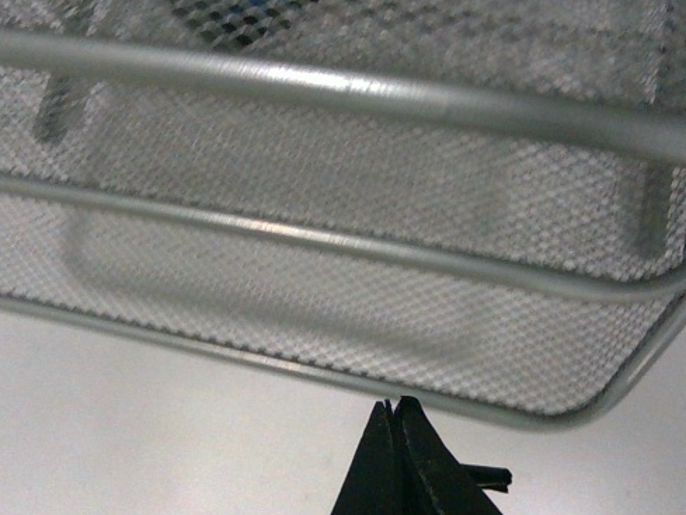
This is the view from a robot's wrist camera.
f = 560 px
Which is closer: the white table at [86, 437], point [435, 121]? Point [435, 121]
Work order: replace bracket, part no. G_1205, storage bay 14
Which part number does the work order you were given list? The work order lists part number G_1205.
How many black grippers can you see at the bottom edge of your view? There is one black gripper.
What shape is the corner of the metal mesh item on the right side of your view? Rounded
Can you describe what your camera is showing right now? A silvery metal mesh basket or rack with rounded rails sits on a white surface, with the tips of a black gripper at the bottom edge.
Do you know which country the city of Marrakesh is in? Morocco
